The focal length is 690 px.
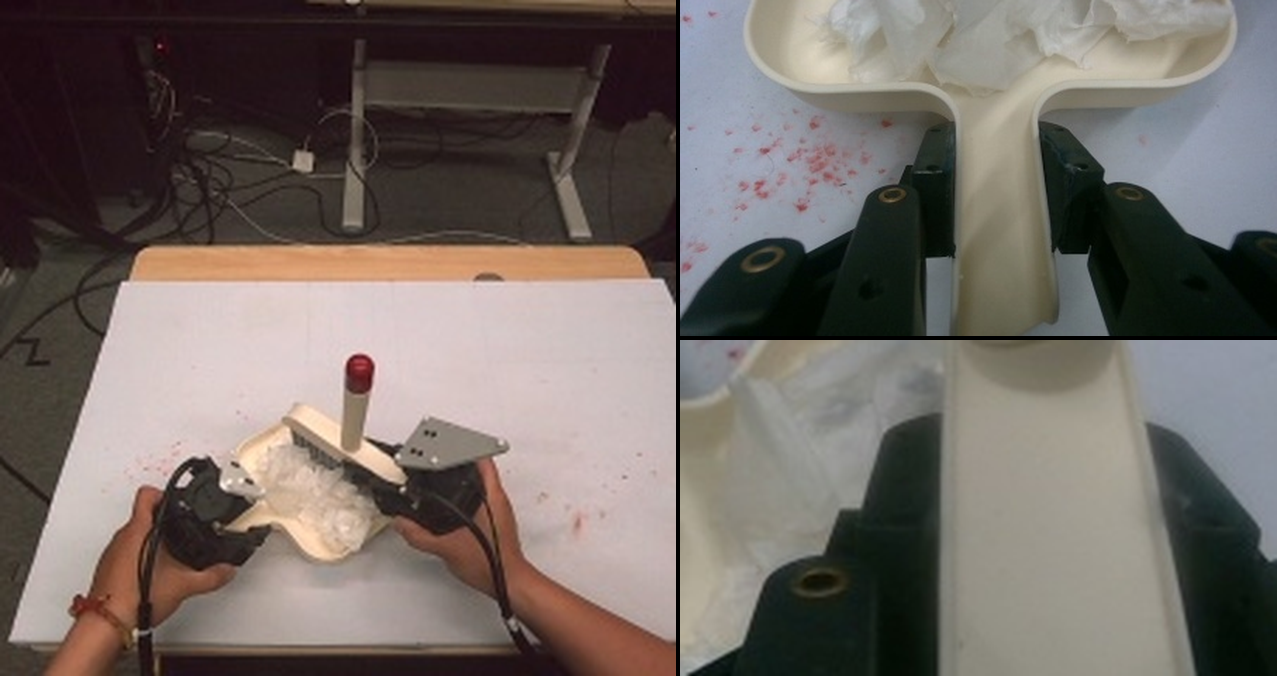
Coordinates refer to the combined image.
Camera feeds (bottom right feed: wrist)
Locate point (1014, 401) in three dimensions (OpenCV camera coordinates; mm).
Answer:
(5, -15, 96)

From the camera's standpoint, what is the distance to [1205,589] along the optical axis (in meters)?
0.081

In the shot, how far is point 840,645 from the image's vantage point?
6.4 cm

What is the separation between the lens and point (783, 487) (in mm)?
188

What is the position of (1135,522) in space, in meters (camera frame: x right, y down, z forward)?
(0.019, 0.002, 0.084)

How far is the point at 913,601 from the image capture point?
3.17 inches

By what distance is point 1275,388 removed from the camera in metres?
0.265

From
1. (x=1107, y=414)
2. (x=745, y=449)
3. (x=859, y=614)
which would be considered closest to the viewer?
(x=859, y=614)

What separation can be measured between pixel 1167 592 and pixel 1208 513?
1.3 cm

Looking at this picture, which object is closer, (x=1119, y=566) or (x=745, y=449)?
(x=1119, y=566)

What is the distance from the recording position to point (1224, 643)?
80 mm

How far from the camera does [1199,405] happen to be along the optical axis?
0.839 feet

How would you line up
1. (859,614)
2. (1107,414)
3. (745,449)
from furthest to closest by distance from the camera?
(745,449) > (1107,414) > (859,614)

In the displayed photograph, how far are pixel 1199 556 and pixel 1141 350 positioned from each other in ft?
0.690

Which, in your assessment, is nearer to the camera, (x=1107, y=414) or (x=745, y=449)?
(x=1107, y=414)

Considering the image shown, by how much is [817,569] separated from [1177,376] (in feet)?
0.722

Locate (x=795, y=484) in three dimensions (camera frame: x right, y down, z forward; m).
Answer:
(-0.050, -0.007, 0.188)

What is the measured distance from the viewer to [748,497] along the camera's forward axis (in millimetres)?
189

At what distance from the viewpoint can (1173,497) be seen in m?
0.087

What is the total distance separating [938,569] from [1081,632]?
18 mm

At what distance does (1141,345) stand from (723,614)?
0.623 feet
